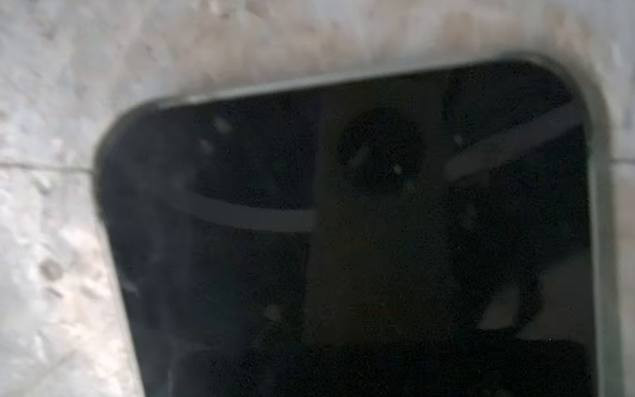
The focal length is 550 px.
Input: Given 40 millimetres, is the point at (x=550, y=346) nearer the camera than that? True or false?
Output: False
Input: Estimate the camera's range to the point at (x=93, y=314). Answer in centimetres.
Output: 9.4 centimetres
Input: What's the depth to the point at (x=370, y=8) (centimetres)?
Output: 8.4 centimetres
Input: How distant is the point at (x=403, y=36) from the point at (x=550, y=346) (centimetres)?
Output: 4.9 centimetres
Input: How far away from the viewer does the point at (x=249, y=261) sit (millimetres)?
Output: 85 millimetres
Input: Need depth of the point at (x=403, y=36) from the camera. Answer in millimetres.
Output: 83 millimetres
